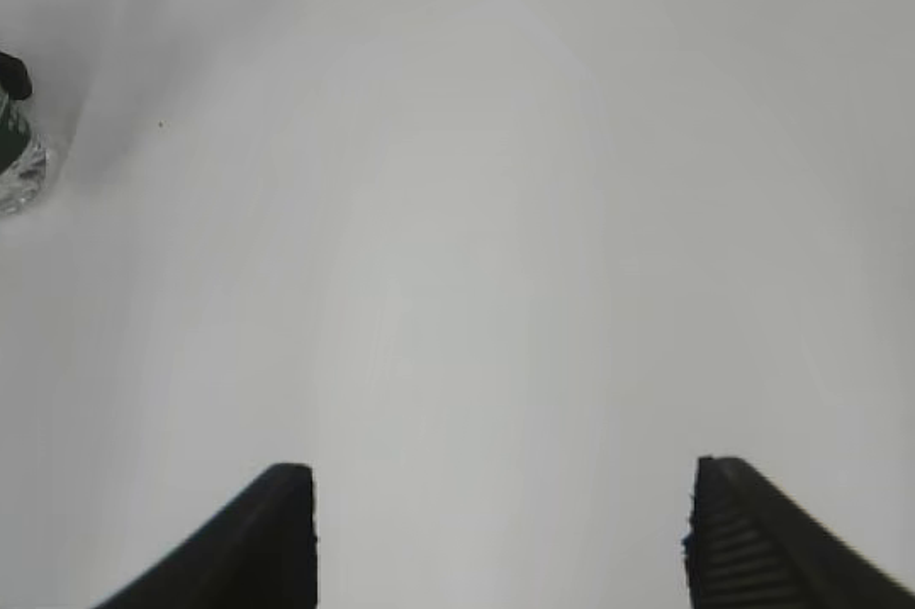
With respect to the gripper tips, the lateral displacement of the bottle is 22.4 centimeters left.
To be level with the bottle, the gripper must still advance 29.5 centimeters.
